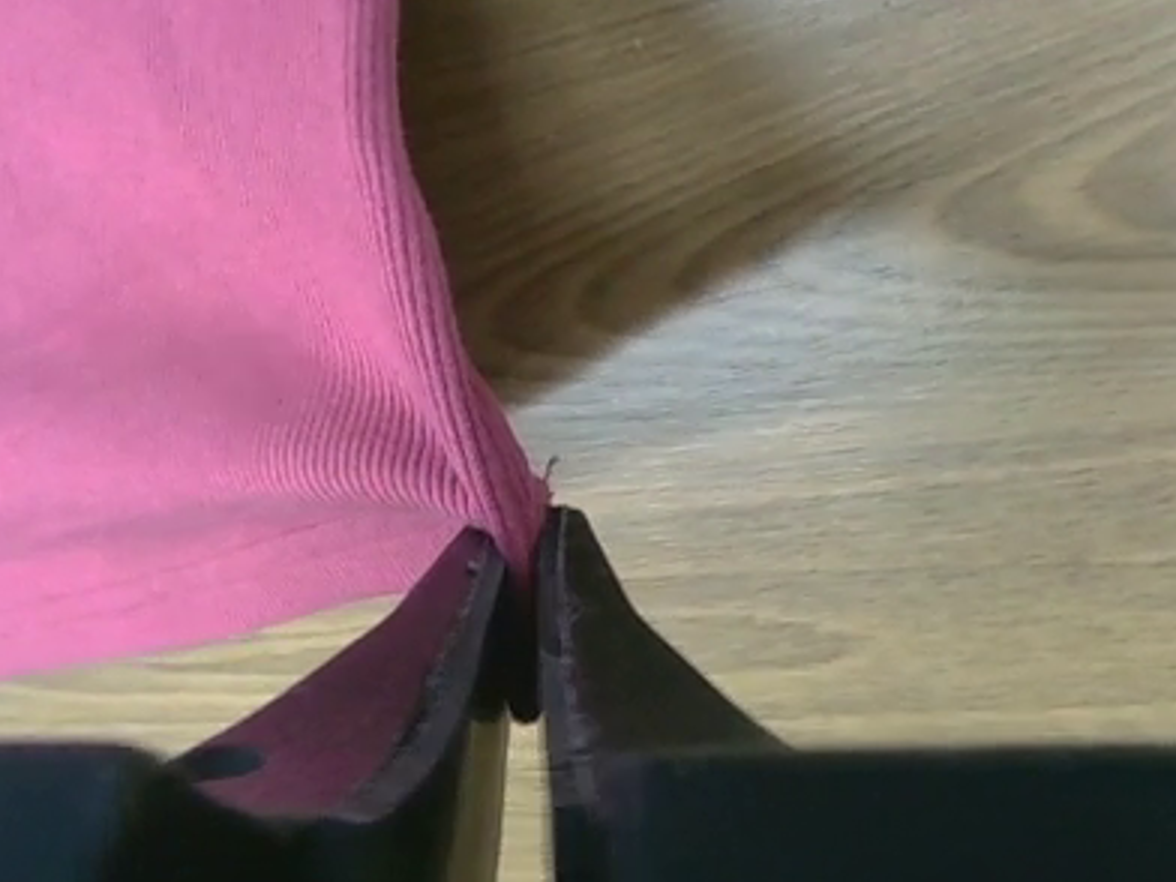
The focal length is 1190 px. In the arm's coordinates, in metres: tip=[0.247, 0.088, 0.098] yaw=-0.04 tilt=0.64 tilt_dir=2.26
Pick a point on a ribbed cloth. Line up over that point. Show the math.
Ribbed cloth: at (34, 346)
Going straight down, the gripper lands at: (725, 338)
Error right in the picture ≈ -0.155 m
Error up in the picture ≈ -0.020 m
Picture right, in the arm's axes = (cos(yaw), sin(yaw)) = (cos(-0.04), sin(-0.04)) = (0.999, -0.040)
Picture up, in the arm's axes = (-sin(yaw), cos(yaw)) = (0.040, 0.999)
Move = error right × picture right + error up × picture up = -0.155 × (0.999, -0.040) + (-0.020) × (0.040, 0.999) = (-0.156, -0.014) m
Goal = tip + move = (0.247, 0.088) + (-0.156, -0.014) = (0.091, 0.074) m
Distance to move = √((-0.156)² + (-0.014)²) = 0.157 m
Lined up already (within 0.02 m)? 0.157 ≥ 0.02, so no
